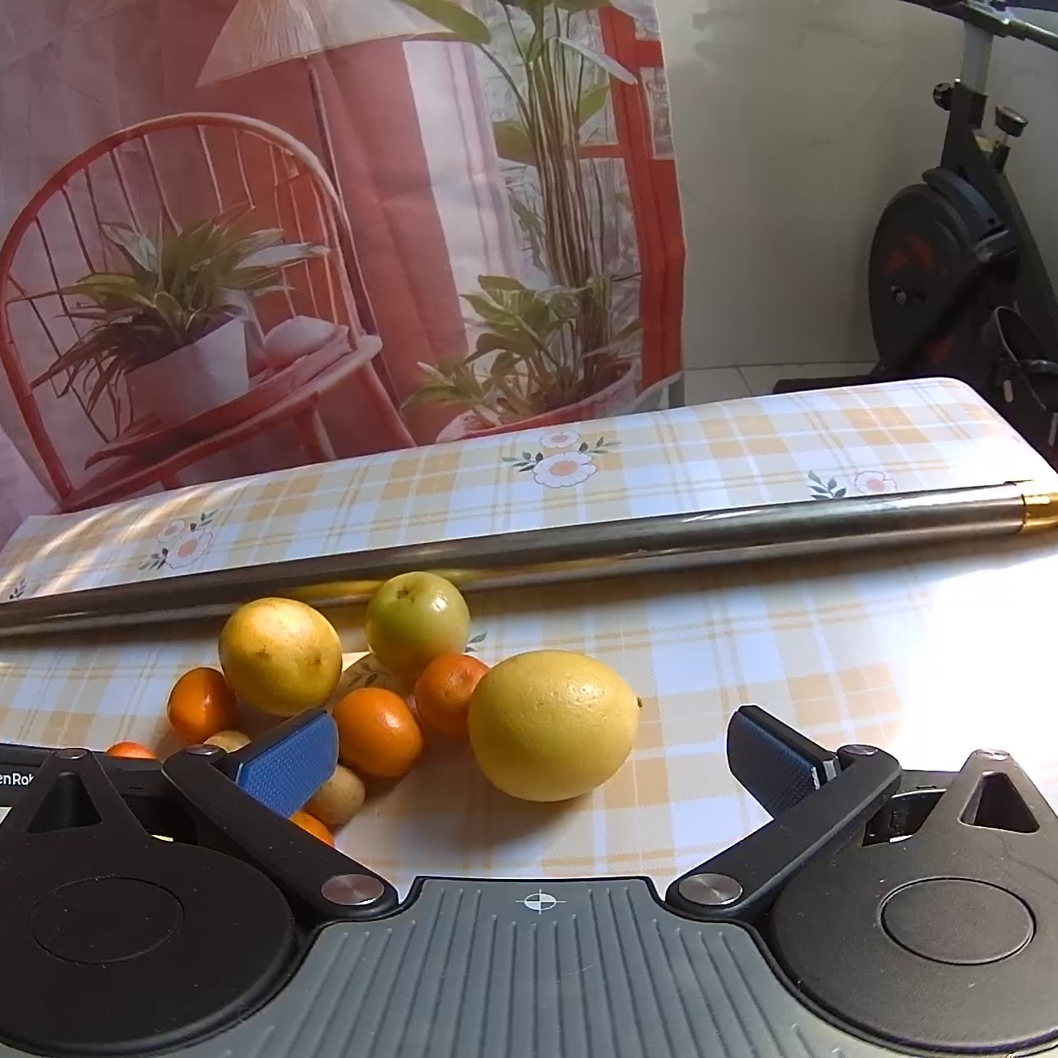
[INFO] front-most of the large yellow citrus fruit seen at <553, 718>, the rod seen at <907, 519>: the large yellow citrus fruit
